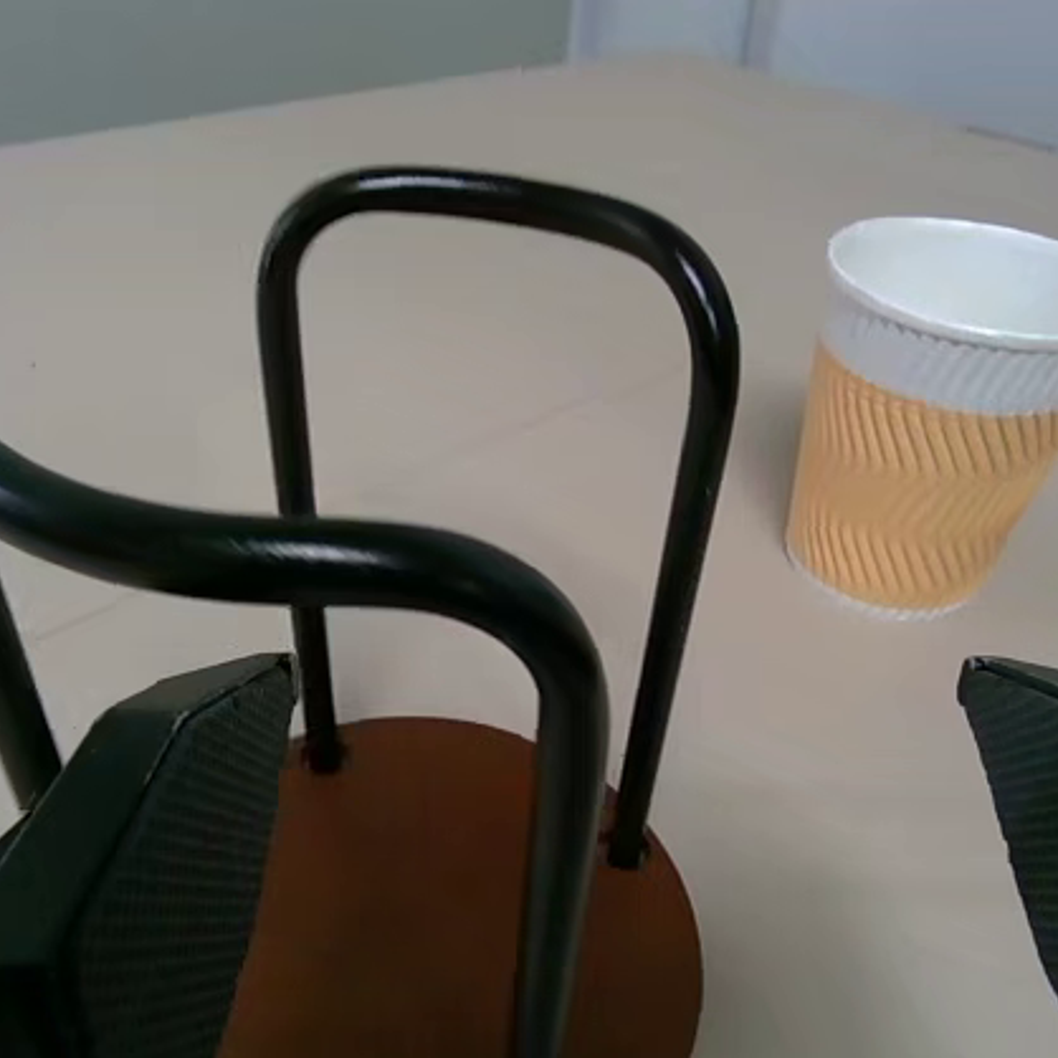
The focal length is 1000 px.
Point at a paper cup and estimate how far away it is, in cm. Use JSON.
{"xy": [973, 335], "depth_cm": 21.5}
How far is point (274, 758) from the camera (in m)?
0.094
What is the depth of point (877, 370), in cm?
22.6
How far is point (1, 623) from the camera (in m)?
0.099
